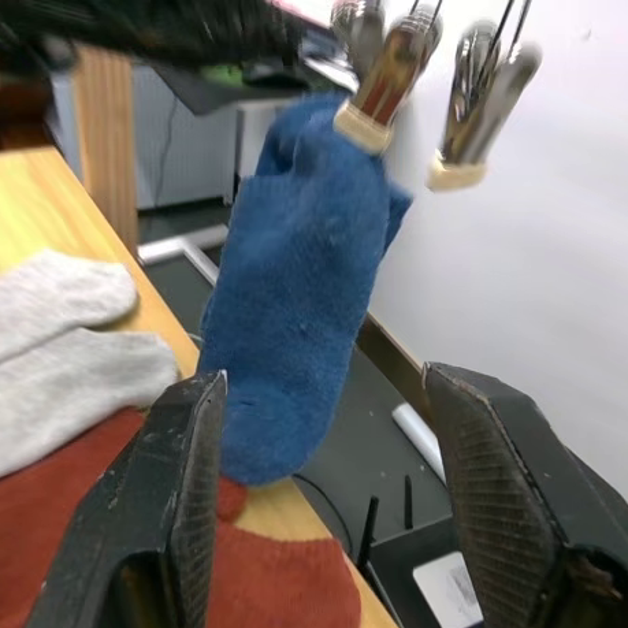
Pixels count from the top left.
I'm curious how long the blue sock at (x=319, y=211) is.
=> Roughly 15.9 cm.
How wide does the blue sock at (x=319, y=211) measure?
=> Roughly 6.9 cm.
